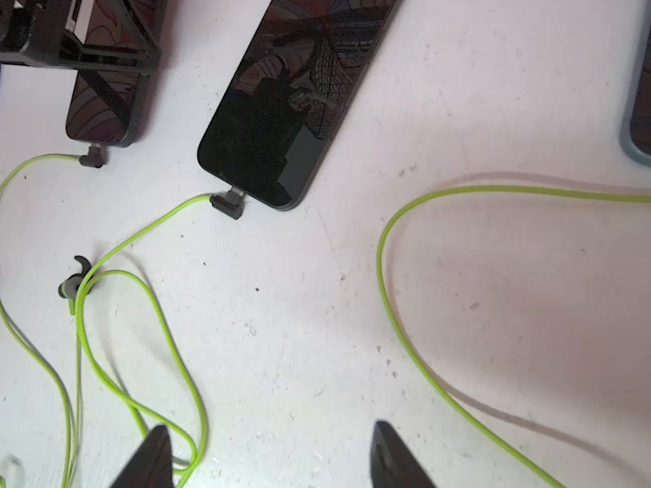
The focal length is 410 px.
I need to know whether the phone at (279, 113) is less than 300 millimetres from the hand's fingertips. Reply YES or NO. YES
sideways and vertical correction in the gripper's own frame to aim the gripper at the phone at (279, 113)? right by 1 millimetre; up by 33 millimetres
